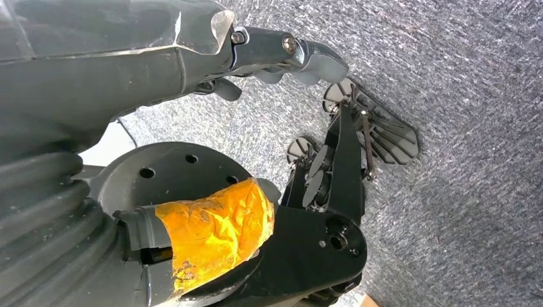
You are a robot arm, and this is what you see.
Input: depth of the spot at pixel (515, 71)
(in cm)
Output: 48.0
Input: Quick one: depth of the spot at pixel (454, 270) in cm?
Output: 65.3
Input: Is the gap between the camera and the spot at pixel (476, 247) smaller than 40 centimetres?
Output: no
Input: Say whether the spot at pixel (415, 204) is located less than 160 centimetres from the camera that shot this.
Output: yes
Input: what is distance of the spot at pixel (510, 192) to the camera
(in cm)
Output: 53.4
